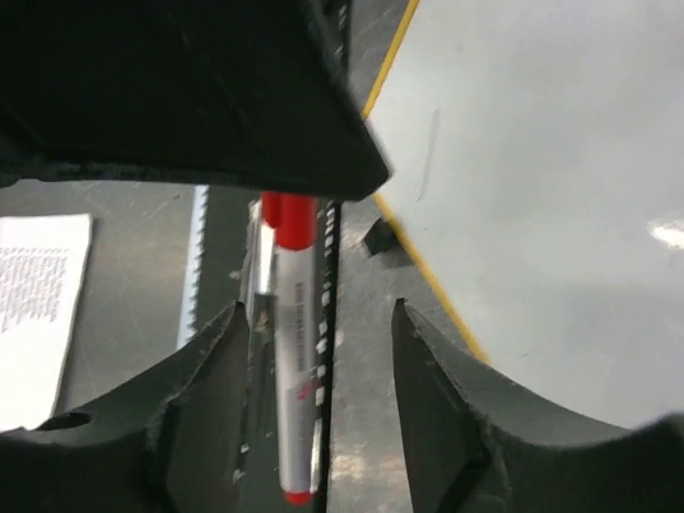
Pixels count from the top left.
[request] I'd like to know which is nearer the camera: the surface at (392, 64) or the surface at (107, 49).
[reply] the surface at (107, 49)
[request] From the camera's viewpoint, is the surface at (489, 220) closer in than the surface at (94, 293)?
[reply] yes
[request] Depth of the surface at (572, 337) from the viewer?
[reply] 0.254 meters
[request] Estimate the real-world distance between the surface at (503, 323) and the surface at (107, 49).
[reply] 0.246 meters
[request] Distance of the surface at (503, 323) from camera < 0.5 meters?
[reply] yes
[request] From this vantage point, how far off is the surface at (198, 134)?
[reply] 0.107 meters
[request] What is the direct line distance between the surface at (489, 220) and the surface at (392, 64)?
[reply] 0.110 meters
